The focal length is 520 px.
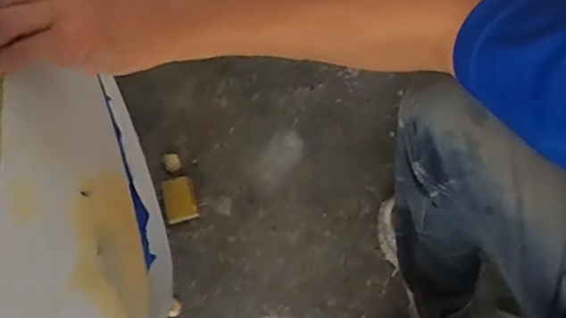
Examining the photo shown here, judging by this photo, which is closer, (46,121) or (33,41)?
(33,41)

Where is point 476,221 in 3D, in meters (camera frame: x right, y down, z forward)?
(0.223, 0.072, 0.598)

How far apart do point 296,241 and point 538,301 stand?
441mm

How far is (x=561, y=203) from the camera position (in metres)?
0.532

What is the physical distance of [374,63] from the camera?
0.409 metres

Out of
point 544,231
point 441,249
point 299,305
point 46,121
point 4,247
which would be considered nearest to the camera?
point 4,247

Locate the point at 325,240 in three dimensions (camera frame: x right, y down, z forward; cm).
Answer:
(7.4, 14.3, 90.9)

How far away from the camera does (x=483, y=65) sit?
1.077 ft

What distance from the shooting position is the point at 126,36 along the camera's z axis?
1.291 ft

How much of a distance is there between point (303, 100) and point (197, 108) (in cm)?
20.6

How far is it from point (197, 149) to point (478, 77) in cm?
71.7

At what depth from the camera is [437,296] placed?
0.770 m

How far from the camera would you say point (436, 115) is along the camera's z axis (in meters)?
0.550

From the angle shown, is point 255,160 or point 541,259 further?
point 255,160

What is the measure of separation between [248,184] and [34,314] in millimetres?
603

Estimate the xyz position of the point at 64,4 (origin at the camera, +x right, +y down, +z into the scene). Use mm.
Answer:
(-149, -105, 354)

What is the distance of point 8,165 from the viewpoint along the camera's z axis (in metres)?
0.383

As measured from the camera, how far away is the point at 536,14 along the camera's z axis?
0.309m

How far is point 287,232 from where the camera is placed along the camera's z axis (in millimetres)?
945

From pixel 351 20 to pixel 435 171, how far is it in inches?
10.74

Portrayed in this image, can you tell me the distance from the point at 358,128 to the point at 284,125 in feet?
0.477

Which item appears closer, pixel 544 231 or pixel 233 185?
pixel 544 231

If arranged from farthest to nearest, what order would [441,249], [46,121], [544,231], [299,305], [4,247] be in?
1. [299,305]
2. [441,249]
3. [544,231]
4. [46,121]
5. [4,247]
